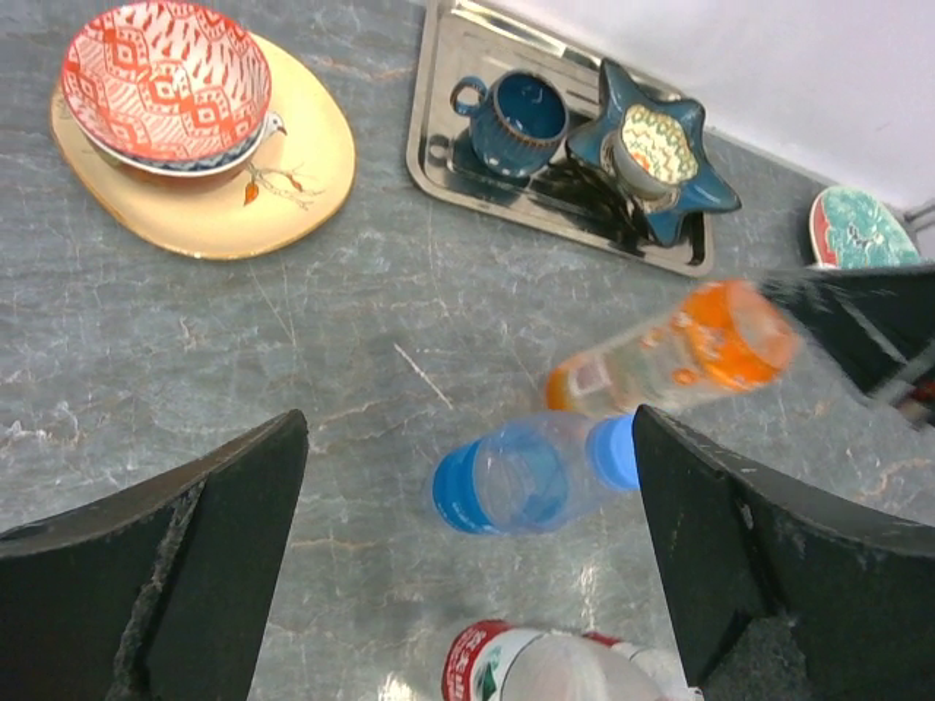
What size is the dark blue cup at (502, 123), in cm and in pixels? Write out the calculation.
Physical span: about 9.1 cm
Edge pixels: (471, 139), (558, 95)
Span in pixels = sqrt((558 - 471)^2 + (139 - 95)^2) = 97 px
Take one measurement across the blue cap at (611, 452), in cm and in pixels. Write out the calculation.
Physical span: about 2.9 cm
Edge pixels: (609, 419), (615, 488)
Span in pixels = sqrt((615 - 609)^2 + (488 - 419)^2) = 69 px
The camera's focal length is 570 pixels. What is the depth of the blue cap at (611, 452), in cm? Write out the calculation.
Distance = focal length * physical span / span in pixels = 570 * 2.9 / 69 = 24.0 cm
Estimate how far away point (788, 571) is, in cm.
7.7
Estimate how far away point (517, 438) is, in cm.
30.6
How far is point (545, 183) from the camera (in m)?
0.564
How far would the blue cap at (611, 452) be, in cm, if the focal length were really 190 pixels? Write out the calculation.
Distance = focal length * physical span / span in pixels = 190 * 2.9 / 69 = 8.0 cm
